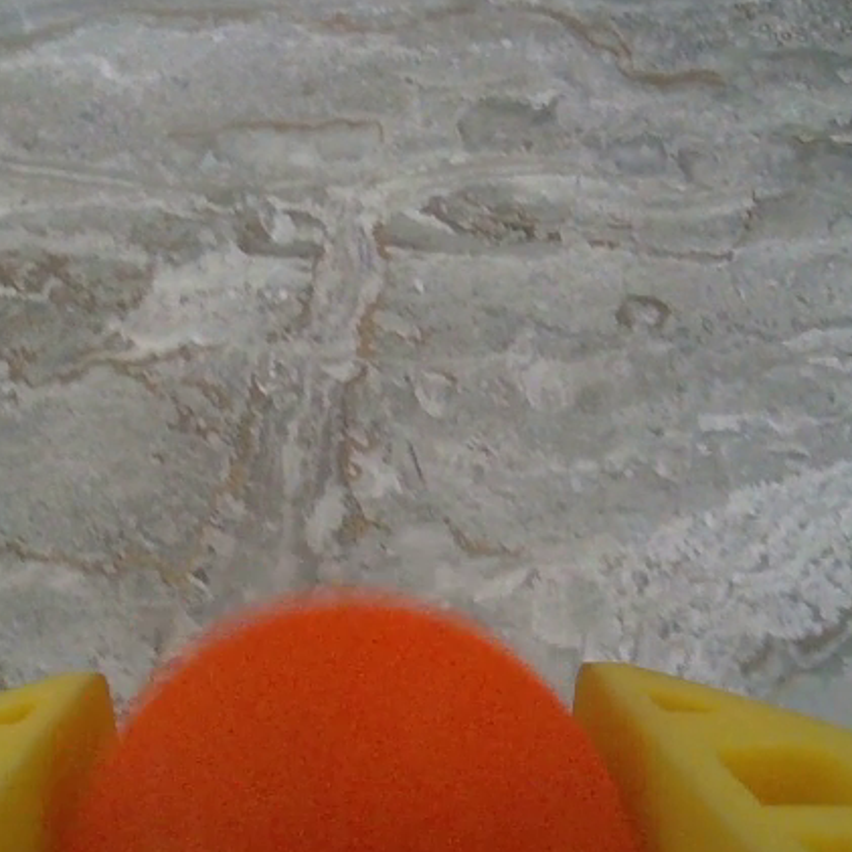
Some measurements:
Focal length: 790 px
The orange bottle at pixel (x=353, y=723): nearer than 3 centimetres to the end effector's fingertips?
Yes.
